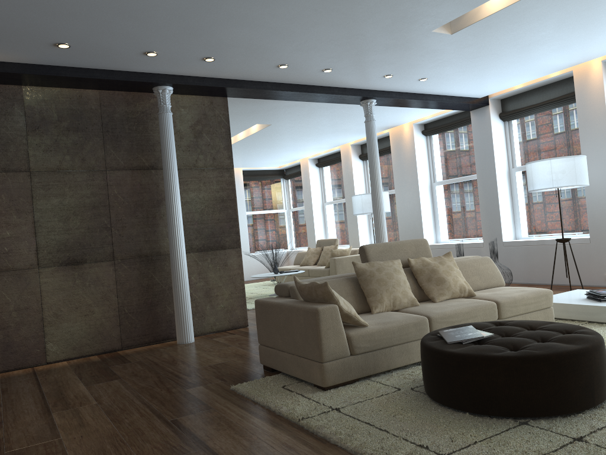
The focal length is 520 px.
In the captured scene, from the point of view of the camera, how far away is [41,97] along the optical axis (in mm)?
5548

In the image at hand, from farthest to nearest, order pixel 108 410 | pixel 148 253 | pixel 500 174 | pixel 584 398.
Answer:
pixel 500 174 → pixel 148 253 → pixel 108 410 → pixel 584 398

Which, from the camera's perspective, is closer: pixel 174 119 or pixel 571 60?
pixel 174 119

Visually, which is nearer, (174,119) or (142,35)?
(142,35)

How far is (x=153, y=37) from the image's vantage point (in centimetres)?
476

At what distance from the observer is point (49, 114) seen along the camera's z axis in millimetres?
5576

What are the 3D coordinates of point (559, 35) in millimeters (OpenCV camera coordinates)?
(2808, -2102, 5744)

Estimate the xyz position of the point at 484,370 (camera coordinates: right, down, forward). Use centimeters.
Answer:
(97, 76, 280)

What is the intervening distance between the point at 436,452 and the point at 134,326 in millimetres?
4259

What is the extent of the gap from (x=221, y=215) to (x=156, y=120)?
4.45ft

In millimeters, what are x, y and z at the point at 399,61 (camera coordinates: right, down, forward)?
(1135, -1939, 6154)

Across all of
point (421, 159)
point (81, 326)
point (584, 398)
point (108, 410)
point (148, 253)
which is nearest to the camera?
point (584, 398)

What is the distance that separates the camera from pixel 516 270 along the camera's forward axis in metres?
8.28

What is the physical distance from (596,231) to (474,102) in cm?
269

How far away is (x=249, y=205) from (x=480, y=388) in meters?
12.1

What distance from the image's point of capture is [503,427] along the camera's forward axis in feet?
8.75

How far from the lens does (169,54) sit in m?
5.21

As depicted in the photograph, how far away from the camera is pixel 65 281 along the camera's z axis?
219 inches

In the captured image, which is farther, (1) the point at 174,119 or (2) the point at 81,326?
(1) the point at 174,119

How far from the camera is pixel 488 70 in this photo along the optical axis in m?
6.88

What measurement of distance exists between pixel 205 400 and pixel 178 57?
3.42m

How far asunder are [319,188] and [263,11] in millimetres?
9136

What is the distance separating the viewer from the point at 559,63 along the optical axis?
6831 millimetres
